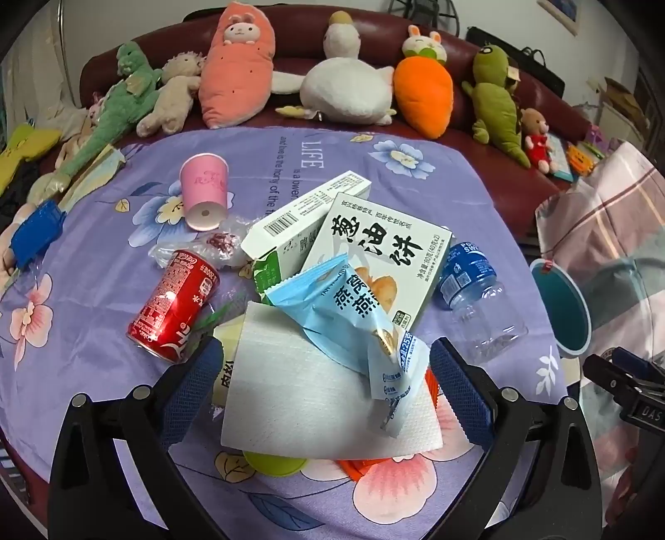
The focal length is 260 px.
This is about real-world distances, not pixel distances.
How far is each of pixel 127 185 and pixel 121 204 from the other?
0.061 meters

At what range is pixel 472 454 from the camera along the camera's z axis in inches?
6.38

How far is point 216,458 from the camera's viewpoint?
150 millimetres

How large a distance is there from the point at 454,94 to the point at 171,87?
3.544 feet

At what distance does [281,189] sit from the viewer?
35.5 cm

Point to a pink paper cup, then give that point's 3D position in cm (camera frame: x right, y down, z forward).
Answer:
(204, 195), at (-13.8, -8.5, 26.1)

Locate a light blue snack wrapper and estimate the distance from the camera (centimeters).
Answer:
(349,320), 13.9 centimeters

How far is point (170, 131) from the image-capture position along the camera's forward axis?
554 mm

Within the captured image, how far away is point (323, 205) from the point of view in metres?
0.231

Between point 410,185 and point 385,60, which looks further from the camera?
point 385,60

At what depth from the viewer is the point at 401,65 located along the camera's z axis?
686 millimetres

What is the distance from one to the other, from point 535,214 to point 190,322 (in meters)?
0.864

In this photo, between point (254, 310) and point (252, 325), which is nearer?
point (252, 325)

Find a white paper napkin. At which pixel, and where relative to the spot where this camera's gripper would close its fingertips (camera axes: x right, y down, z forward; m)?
(299, 399), offset (-0.014, 0.037, -0.001)

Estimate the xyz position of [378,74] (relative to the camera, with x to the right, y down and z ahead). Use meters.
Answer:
(0.162, -0.590, 0.592)

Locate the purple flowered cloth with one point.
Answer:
(74, 333)

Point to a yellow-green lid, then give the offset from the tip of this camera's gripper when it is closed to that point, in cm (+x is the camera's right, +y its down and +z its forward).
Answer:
(274, 463), offset (-3.8, 11.0, 1.8)

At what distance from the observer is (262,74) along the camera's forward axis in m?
0.648

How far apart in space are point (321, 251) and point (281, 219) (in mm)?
49

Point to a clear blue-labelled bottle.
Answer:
[474,290]

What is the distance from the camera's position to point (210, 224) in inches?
11.52

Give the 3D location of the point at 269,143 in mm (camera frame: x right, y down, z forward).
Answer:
(-108, -245, 442)

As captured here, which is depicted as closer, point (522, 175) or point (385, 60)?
point (522, 175)
